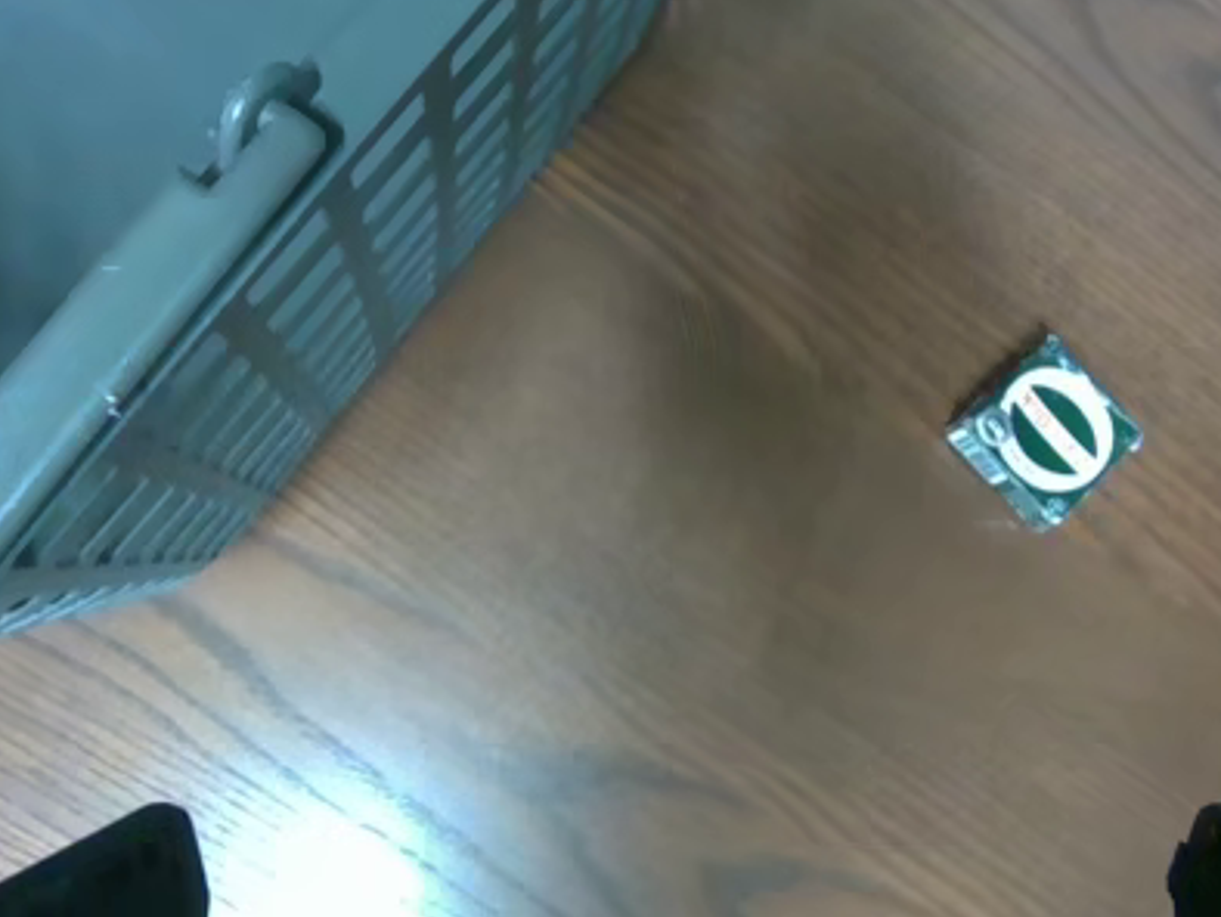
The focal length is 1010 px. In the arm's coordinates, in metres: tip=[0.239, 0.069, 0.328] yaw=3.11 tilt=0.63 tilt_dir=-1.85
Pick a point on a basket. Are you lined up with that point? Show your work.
Basket: at (1, 419)
Spot straight below the gripper: (536, 704)
Offset right in the picture ≈ -0.097 m
Offset up in the picture ≈ 0.057 m
Picture right, in the arm's axes = (cos(yaw), sin(yaw)) = (cos(3.11), sin(3.11)) = (-1.000, 0.032)
Picture up, in the arm's axes = (-sin(yaw), cos(yaw)) = (-0.032, -1.000)
Move = offset right * picture right + offset up * picture up = -0.097 * (-1.000, 0.032) + 0.057 * (-0.032, -1.000) = (0.095, -0.060) m
New position = tip + move = (0.239, 0.069) + (0.095, -0.060) = (0.334, 0.009) m
Length of the move = sqrt(0.095^2 + (-0.060)^2) = 0.112 m
Lined up (within 0.02 m)? 0.112 >= 0.02, so no
